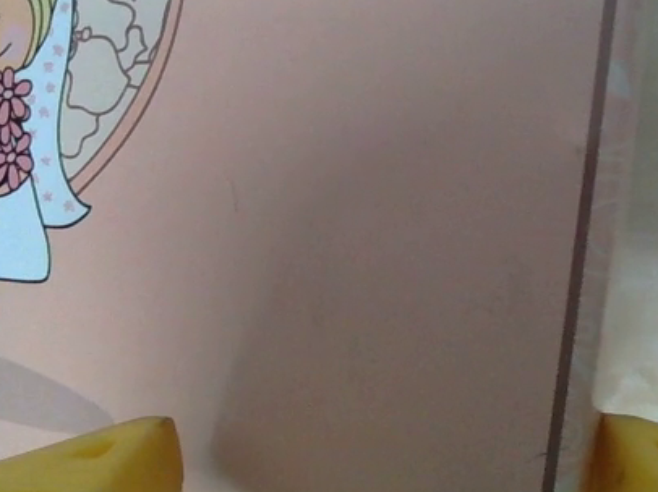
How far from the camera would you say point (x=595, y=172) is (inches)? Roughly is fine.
3in
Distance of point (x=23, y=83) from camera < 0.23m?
yes
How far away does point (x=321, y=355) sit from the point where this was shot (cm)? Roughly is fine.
9cm
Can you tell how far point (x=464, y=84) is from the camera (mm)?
81mm
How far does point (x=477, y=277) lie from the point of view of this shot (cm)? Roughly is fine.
8cm
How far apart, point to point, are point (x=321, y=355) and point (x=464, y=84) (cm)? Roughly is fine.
4cm
